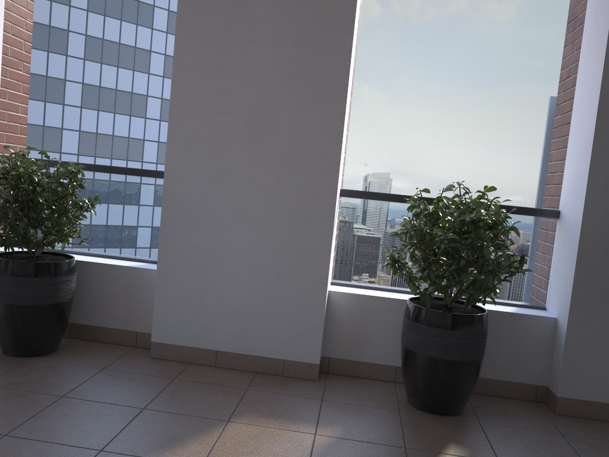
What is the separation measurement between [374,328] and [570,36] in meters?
2.16

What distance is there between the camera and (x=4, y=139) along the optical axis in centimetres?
357

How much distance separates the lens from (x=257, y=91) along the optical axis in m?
2.93

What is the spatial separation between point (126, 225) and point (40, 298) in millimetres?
752

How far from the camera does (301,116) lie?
2.92 metres

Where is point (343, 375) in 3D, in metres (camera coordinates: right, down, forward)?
(0.23, 0.88, 3.14)

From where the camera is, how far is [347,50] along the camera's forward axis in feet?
9.40

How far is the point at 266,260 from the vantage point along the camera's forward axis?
9.82 feet

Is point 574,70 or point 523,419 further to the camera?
point 574,70

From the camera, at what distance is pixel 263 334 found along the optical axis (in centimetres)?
302

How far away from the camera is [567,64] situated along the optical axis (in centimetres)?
325

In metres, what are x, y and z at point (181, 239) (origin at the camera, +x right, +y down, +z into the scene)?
(-0.71, 0.06, 3.04)

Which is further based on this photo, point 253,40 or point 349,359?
point 349,359

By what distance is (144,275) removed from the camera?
10.6 feet

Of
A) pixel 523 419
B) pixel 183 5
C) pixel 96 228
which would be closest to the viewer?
pixel 523 419

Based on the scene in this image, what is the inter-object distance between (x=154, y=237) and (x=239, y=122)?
1.00m

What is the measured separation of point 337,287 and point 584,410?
4.91ft

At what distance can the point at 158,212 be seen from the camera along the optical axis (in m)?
3.41

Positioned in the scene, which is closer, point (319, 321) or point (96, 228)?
point (319, 321)

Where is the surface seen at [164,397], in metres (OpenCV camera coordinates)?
(-0.69, 0.83, 2.59)

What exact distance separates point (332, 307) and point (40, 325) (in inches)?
64.2

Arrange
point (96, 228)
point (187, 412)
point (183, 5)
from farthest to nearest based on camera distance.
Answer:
point (96, 228) → point (183, 5) → point (187, 412)

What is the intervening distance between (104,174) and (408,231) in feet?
6.62
